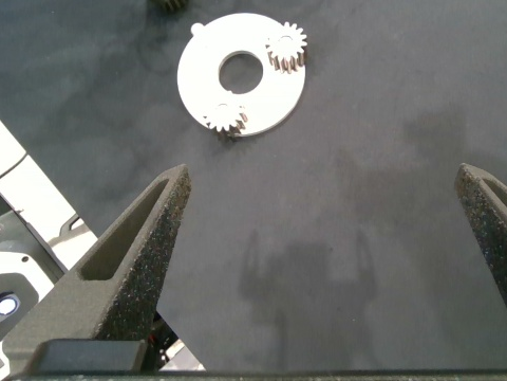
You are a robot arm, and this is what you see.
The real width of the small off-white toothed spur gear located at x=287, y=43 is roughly 3.9 centimetres.
